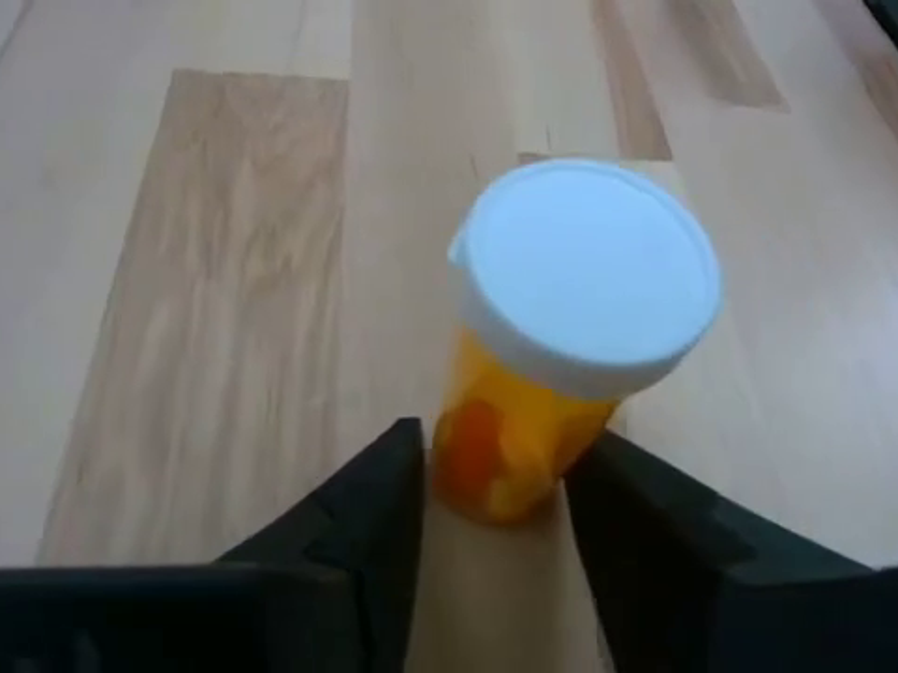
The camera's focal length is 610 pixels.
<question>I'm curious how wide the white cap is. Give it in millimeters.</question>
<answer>roughly 26 millimetres</answer>
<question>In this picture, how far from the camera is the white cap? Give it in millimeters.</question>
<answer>roughly 59 millimetres</answer>
